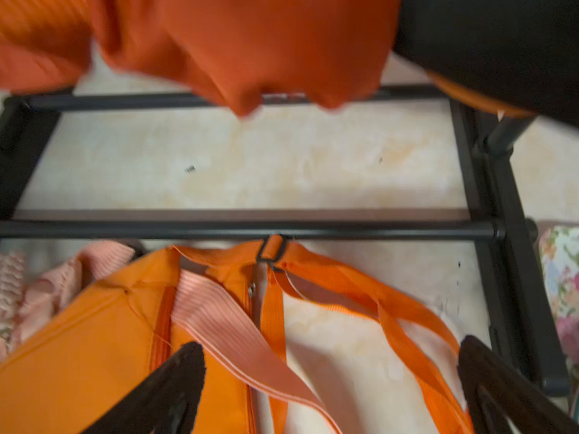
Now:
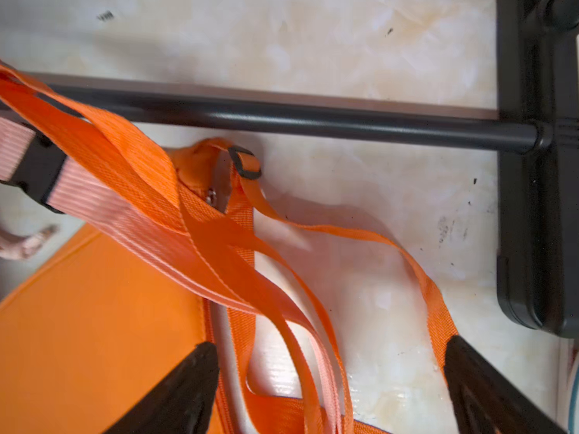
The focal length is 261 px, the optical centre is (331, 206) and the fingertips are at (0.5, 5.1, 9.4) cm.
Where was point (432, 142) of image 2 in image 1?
[419, 238]
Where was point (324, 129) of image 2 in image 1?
[339, 236]
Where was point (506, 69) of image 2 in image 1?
[468, 180]
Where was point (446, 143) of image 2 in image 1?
[431, 238]
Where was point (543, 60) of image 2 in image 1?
[490, 175]
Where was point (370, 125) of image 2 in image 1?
[372, 230]
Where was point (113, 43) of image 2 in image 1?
[194, 186]
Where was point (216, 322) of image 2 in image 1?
[257, 407]
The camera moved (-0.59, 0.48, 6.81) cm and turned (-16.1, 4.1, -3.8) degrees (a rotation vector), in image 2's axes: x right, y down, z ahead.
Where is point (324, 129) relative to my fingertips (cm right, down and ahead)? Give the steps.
Same point in image 1: (339, 236)
Lens distortion: small, but non-square pixels can throw off triangulation
Estimated depth ≈ 17.3 cm
Right of the camera ≈ -0.5 cm
Down from the camera ≈ -4.7 cm
From the fingertips = (right, down, depth) - fingertips = (-0.5, -4.7, 17.3) - (0.5, 5.1, 9.4) = (-1.0, -9.8, 7.9) cm
If I closed now, would that point be between the fingertips? no
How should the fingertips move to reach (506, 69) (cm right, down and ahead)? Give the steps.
Same point in image 1: (468, 180)
Lens distortion: small
Without the rotation = (468, 180) rotated by (16.1, -4.1, 3.8) degrees = (457, 113)
Disparity in x = 457 - 506 = -49 px
Pixels from centre = 457 - 331 = 126 px
Depth = (focal length · move right - pixels from centre · move ahead) / disparity = (261 · (-0.59) - 126 · 6.81) / (-49) = (-153.99 - 858.06) / (-49) = -1012.05 / (-49) = 20.7 cm
Right of the camera ≈ 14.0 cm
Down from the camera ≈ -10.1 cm
From the fingertips = (right, down, depth) - fingertips = (14.0, -10.1, 20.7) - (0.5, 5.1, 9.4) = (13.5, -15.2, 11.3) cm
If I closed now, would that point be between the fingertips? no
